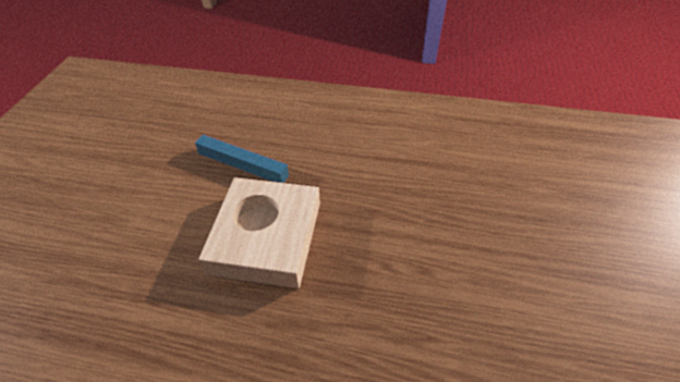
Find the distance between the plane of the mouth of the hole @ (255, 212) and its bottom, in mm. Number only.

14

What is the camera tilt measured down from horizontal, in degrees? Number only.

49

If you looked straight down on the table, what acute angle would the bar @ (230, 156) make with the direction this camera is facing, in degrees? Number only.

64

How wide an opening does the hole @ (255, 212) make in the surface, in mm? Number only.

34

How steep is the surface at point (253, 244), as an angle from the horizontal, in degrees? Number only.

0

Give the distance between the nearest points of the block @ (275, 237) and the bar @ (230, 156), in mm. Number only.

15

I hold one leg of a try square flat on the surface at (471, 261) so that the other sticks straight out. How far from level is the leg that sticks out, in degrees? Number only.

90

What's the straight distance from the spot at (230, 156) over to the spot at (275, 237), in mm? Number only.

102

